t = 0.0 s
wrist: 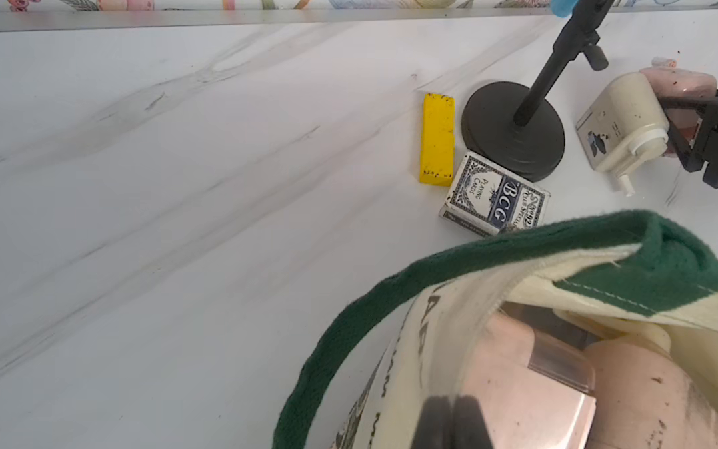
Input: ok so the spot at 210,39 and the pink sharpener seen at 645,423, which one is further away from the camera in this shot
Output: the spot at 210,39
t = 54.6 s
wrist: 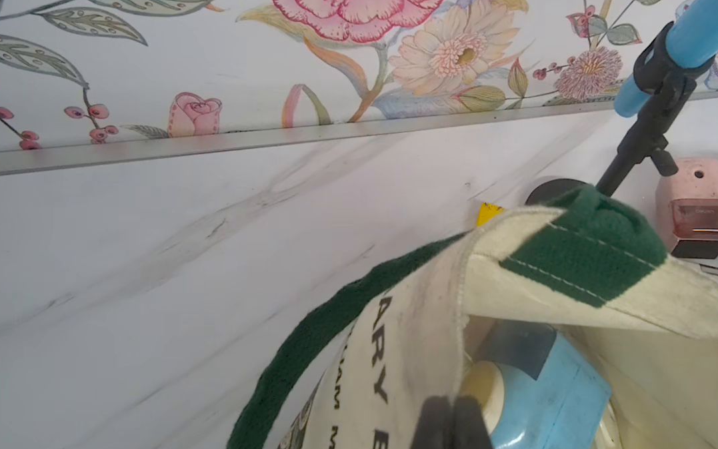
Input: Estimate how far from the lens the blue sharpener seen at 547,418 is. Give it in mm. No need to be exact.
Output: 218 millimeters
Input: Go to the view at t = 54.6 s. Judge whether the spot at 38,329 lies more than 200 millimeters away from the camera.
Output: yes
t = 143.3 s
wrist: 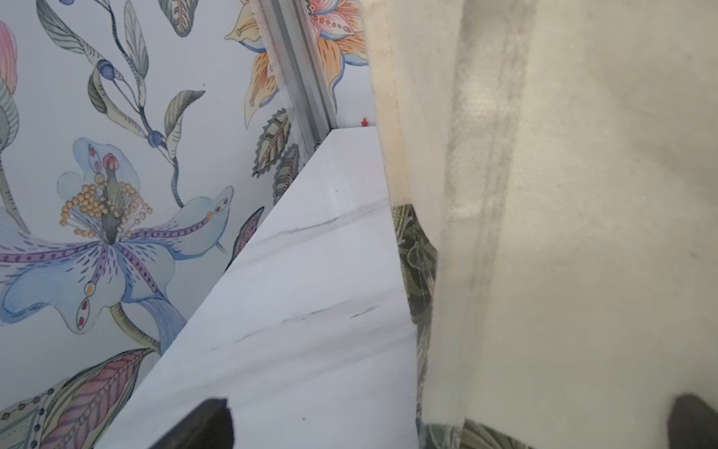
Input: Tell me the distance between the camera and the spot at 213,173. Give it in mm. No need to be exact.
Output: 437 millimeters
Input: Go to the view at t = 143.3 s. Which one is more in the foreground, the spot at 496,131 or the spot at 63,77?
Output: the spot at 496,131
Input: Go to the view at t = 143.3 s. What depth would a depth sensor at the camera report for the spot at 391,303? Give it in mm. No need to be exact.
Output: 294 millimeters
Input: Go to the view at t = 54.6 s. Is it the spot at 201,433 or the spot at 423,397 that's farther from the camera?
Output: the spot at 201,433
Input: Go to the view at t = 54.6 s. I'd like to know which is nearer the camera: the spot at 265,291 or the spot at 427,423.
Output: the spot at 427,423
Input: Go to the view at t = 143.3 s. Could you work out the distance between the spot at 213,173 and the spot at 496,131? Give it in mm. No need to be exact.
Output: 383 millimeters
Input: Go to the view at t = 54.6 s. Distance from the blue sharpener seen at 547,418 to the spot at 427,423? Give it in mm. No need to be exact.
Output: 162 millimeters
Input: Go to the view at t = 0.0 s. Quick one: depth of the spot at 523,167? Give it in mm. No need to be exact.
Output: 405 millimeters
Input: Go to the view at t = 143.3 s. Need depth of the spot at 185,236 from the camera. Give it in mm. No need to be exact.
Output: 413 millimeters
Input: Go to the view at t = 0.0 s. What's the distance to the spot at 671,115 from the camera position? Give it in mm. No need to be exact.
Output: 377 millimeters
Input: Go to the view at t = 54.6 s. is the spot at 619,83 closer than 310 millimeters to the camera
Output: no
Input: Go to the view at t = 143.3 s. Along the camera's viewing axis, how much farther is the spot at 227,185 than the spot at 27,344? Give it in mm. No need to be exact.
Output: 139 millimeters
